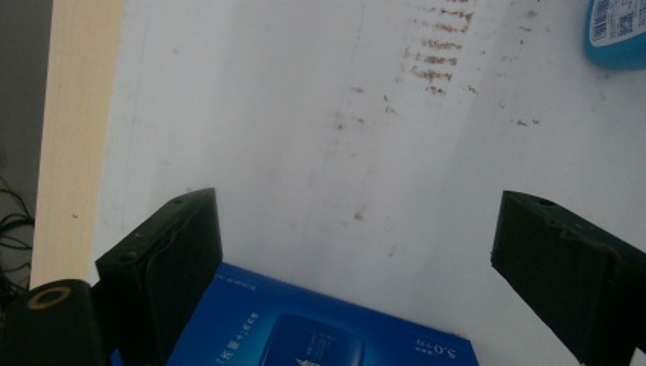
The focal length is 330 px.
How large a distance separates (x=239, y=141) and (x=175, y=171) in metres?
0.069

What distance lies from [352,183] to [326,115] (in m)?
0.060

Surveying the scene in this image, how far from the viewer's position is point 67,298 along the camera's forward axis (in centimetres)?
5.6

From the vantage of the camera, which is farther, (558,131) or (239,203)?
(239,203)

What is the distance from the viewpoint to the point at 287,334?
0.228 metres

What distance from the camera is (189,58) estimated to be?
28.0 centimetres

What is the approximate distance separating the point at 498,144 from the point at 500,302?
5.16 inches

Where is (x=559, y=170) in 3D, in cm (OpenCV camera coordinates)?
(17.8, -1.0, 24.7)

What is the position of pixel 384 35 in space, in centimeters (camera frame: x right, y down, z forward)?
(4.7, -11.2, 25.1)

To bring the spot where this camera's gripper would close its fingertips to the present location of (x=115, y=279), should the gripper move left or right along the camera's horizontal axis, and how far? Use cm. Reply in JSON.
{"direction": "left", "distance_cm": 4.7}

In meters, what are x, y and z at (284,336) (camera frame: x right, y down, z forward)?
(-0.027, 0.104, 0.226)

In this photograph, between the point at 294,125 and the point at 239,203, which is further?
the point at 239,203

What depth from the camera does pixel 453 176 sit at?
0.854 ft

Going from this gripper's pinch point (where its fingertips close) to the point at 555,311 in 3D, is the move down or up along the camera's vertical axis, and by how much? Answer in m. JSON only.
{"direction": "down", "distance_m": 0.020}

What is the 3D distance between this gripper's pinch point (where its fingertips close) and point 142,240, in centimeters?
6.6

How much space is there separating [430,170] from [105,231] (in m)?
0.313

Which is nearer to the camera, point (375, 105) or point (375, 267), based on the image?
point (375, 105)

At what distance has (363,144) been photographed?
0.878 ft

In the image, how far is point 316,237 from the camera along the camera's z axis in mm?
288

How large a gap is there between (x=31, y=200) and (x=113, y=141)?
1232 mm

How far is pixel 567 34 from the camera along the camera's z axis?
0.759ft

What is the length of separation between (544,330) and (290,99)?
0.283m

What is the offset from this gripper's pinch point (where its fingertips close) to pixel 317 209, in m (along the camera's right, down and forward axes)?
(-0.014, 0.015, 0.170)

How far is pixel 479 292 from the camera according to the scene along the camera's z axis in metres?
0.273

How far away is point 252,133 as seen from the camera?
0.282 metres
